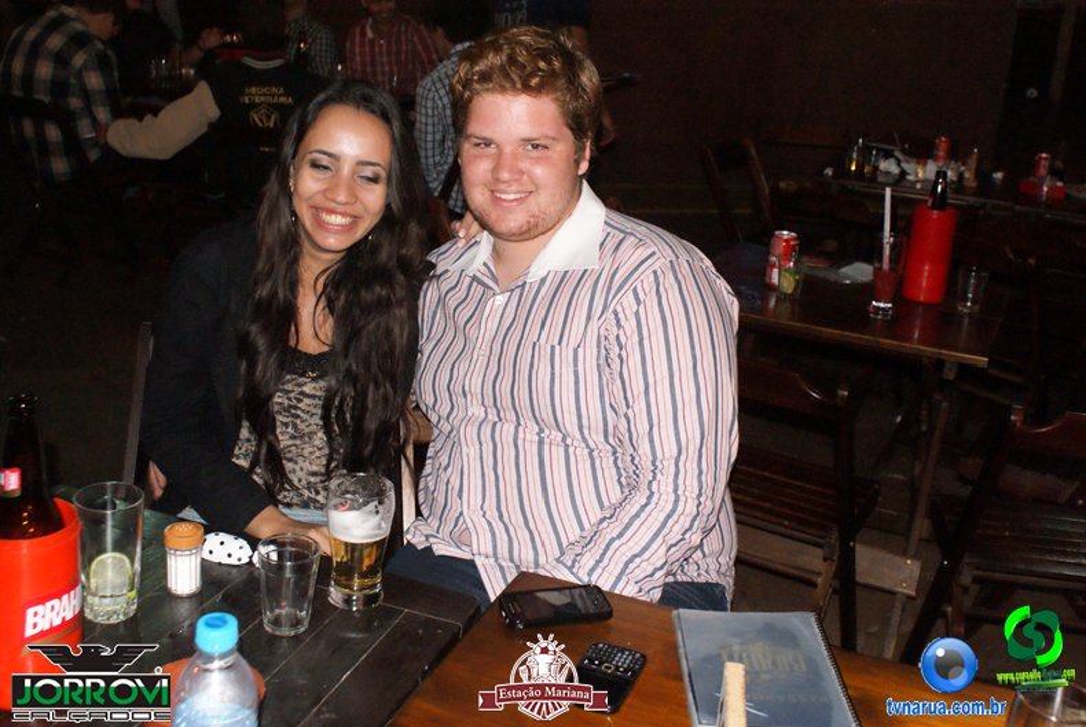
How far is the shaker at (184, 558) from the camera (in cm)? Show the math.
Edges: (184, 520), (184, 597)
Physical span ≈ 8.4 cm
Span in pixels = 597 - 520 = 77 px
Focal length ≈ 1180 px
Distance from the camera = focal length * physical span / span in pixels = 1180 * 8.4 / 77 = 128.7 cm
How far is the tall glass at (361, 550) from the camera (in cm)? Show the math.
Edges: (360, 472), (360, 610)
Physical span ≈ 15.2 cm
Span in pixels = 610 - 472 = 138 px
Distance from the camera = focal length * physical span / span in pixels = 1180 * 15.2 / 138 = 130.0 cm
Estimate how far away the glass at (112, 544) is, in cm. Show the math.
Edges: (108, 481), (108, 625)
Physical span ≈ 15.0 cm
Span in pixels = 625 - 481 = 144 px
Distance from the camera = focal length * physical span / span in pixels = 1180 * 15.0 / 144 = 122.9 cm
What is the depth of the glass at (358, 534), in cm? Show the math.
Edges: (361, 472), (361, 610)
Physical span ≈ 15.2 cm
Span in pixels = 610 - 472 = 138 px
Distance from the camera = focal length * physical span / span in pixels = 1180 * 15.2 / 138 = 130.0 cm
